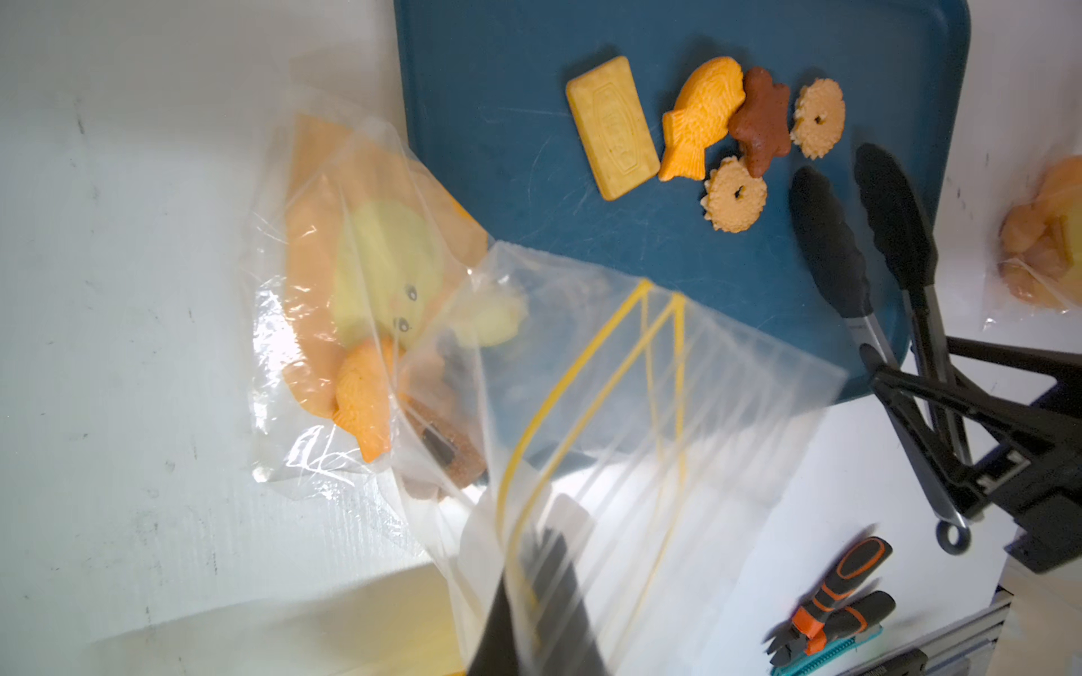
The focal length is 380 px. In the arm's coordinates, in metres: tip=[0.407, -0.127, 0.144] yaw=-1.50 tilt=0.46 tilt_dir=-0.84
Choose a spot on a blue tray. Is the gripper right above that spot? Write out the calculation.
Blue tray: at (499, 116)
Where the gripper would land: (459, 392)
Gap right in the picture ~ 0.023 m
Gap up in the picture ~ 0.130 m
Picture right, in the arm's axes = (cos(yaw), sin(yaw)) = (cos(-1.50), sin(-1.50)) = (0.071, -0.997)
Picture up, in the arm's axes = (-sin(yaw), cos(yaw)) = (0.997, 0.071)
Move = gap right * picture right + gap up * picture up = 0.023 * (0.071, -0.997) + 0.130 * (0.997, 0.071) = (0.131, -0.014) m
New position = tip + move = (0.407, -0.127) + (0.131, -0.014) = (0.538, -0.141) m
Distance to move = sqrt(0.131**2 + (-0.014)**2) = 0.132 m
Lined up (within 0.02 m)? 0.132 >= 0.02, so no
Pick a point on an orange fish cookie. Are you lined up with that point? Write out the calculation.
Orange fish cookie: at (360, 399)
Where the gripper would land: (459, 392)
Gap right in the picture ~ -0.047 m
Gap up in the picture ~ 0.009 m
Picture right, in the arm's axes = (cos(yaw), sin(yaw)) = (cos(-1.50), sin(-1.50)) = (0.071, -0.997)
Picture up, in the arm's axes = (-sin(yaw), cos(yaw)) = (0.997, 0.071)
Move = gap right * picture right + gap up * picture up = -0.047 * (0.071, -0.997) + 0.009 * (0.997, 0.071) = (0.006, 0.047) m
New position = tip + move = (0.407, -0.127) + (0.006, 0.047) = (0.413, -0.080) m
Distance to move = sqrt(0.006**2 + 0.047**2) = 0.047 m
Lined up (within 0.02 m)? 0.047 >= 0.02, so no
